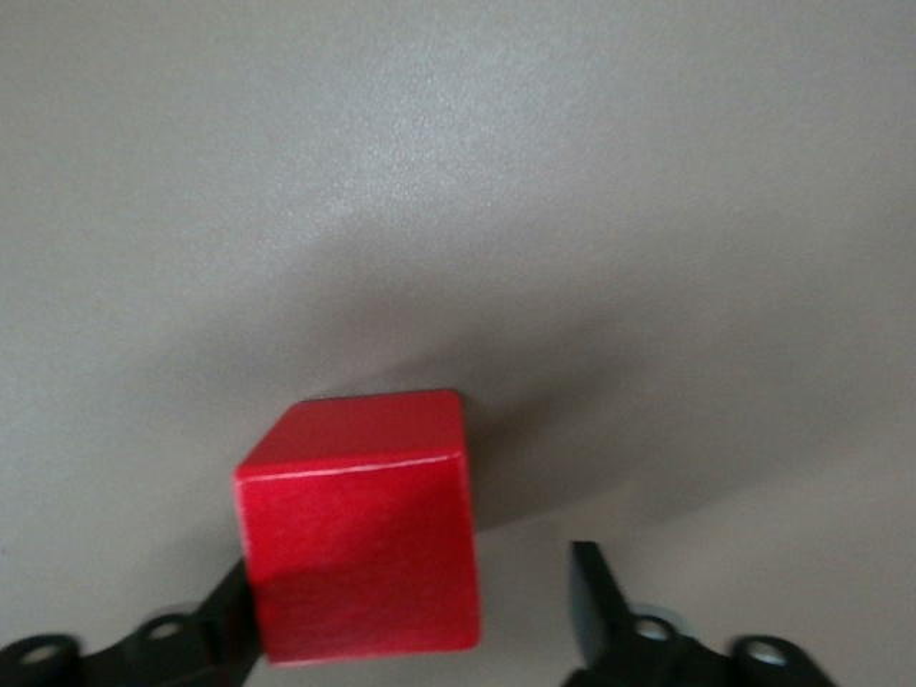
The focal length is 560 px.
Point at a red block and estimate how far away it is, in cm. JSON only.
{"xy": [354, 494], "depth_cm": 11.7}
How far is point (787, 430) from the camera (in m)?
0.166
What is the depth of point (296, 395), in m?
0.158
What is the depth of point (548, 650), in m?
0.177
